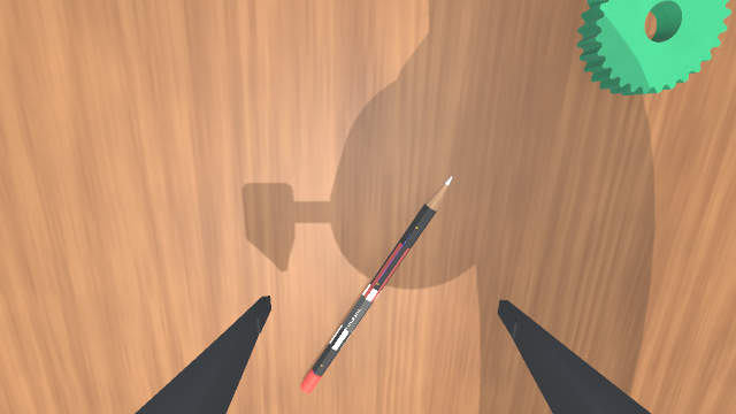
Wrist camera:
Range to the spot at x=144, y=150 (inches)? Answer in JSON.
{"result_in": 6.0}
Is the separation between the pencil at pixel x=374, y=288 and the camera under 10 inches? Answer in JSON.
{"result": true}
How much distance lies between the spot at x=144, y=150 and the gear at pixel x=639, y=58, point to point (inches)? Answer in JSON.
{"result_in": 9.0}
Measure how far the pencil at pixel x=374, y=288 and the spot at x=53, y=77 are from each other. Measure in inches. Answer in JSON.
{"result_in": 7.0}
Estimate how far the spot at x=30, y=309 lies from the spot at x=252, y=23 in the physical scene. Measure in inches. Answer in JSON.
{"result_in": 7.6}
